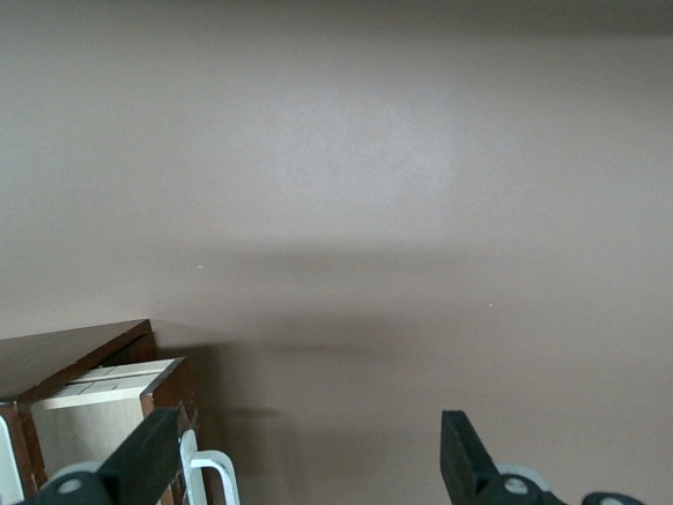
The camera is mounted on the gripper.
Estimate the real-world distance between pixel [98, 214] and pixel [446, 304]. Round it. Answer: 41 centimeters.
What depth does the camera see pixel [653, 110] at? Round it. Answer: 47 centimeters.
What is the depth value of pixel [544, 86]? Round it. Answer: 47 centimeters.
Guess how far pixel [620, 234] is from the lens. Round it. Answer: 49 centimeters.
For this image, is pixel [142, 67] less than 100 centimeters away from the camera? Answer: Yes.
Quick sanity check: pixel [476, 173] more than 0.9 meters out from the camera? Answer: No.
